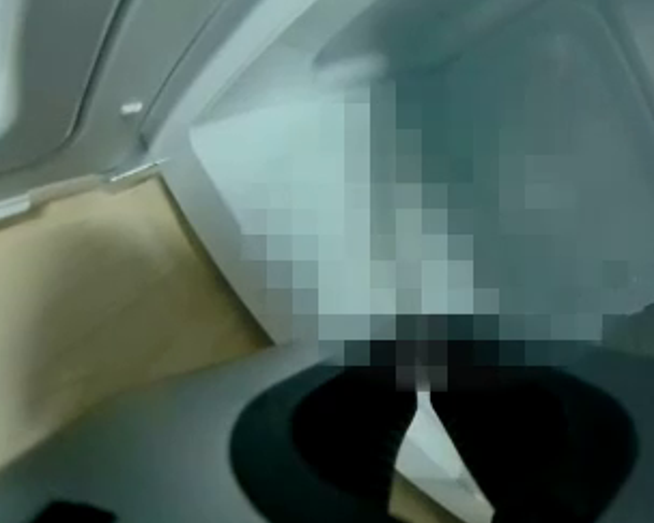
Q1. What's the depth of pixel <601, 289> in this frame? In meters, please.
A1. 0.251 meters.

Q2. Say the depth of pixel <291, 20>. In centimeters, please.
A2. 7.1 centimeters.

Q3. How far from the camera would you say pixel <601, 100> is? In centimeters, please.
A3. 18.0 centimeters.

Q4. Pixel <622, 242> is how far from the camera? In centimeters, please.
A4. 22.8 centimeters.

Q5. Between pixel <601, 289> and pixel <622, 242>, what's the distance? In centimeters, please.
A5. 5.1 centimeters.

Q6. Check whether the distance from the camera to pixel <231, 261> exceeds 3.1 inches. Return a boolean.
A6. True

